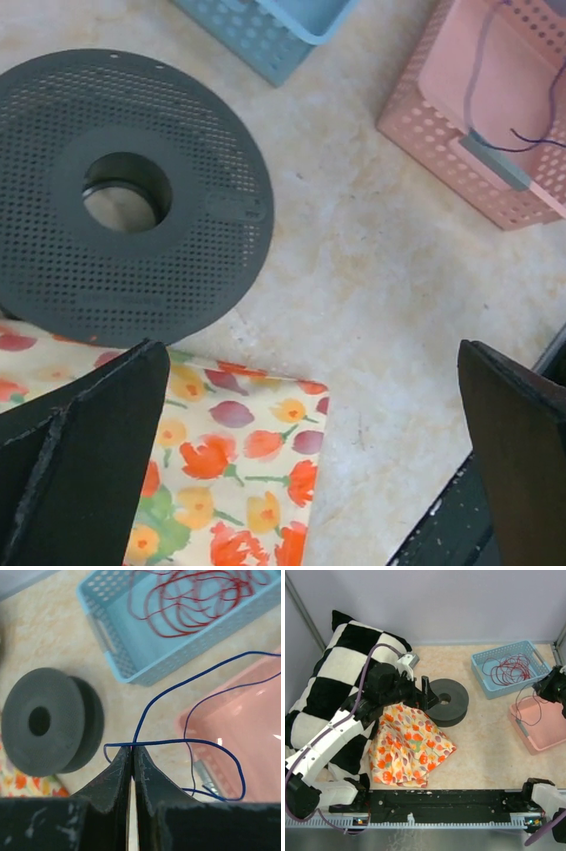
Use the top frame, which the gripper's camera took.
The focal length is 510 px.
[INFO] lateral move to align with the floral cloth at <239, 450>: Left by 0.053 meters.
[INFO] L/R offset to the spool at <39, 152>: Left by 0.164 meters.
